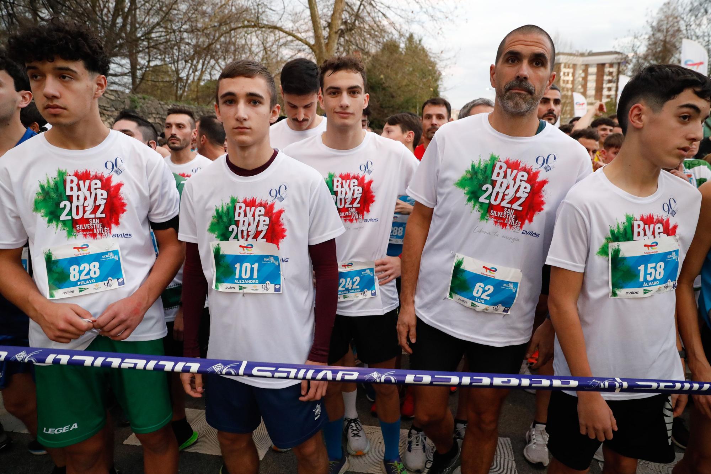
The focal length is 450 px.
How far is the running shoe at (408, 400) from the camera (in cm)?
333.0
